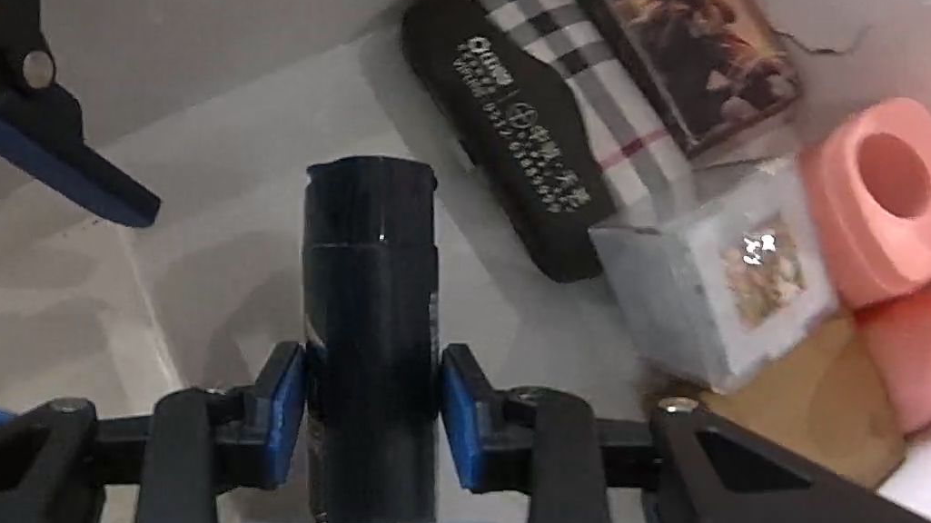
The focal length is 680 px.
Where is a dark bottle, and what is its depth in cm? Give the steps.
Position in the image: (371, 279)
Edges: (307, 341), (439, 339)
Size in the image = sqrt((439 - 307)^2 + (341 - 339)^2) = 132 px
Real size ≈ 2.6 cm
Depth = focal length * real size / size in the image = 680 * 2.6 / 132 = 13.4 cm
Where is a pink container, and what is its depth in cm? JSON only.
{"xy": [886, 214], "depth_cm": 13.7}
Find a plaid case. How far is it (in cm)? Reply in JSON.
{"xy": [532, 123], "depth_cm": 19.5}
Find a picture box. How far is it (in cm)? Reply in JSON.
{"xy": [678, 24], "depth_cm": 19.9}
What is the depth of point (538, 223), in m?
0.188
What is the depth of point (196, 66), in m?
0.193
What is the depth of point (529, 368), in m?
0.191
